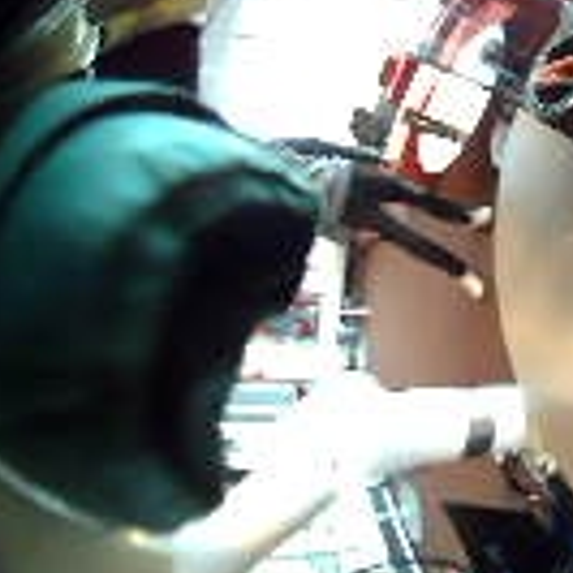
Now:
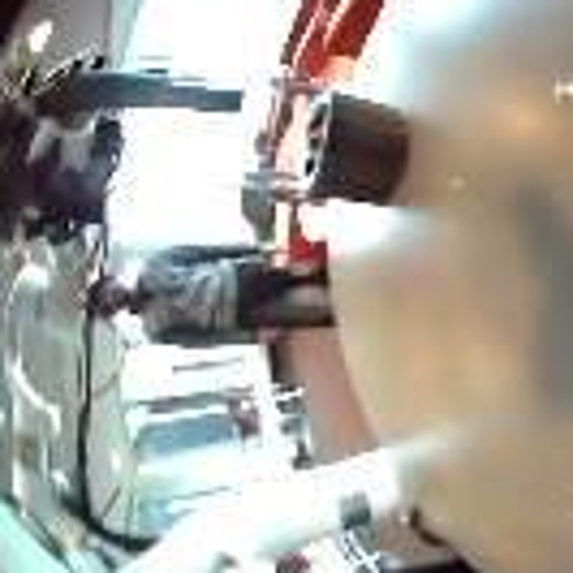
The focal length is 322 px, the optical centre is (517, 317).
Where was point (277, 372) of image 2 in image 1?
[349, 282]
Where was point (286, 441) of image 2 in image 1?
[339, 351]
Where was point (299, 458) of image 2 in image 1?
[348, 369]
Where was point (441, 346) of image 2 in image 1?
out of view
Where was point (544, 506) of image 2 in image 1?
out of view
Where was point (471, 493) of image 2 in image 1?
out of view
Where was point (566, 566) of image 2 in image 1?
out of view
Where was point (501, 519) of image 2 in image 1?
out of view
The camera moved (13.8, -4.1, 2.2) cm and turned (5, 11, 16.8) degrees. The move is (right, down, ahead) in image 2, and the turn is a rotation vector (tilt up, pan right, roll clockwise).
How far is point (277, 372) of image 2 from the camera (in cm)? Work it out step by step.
In image 1: (349, 282)
Lens distortion: too large to triangulate
Depth by eye ≈ 448.7 cm
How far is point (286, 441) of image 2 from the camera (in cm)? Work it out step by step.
In image 1: (339, 351)
Lens distortion: too large to triangulate
Depth by eye ≈ 385.3 cm
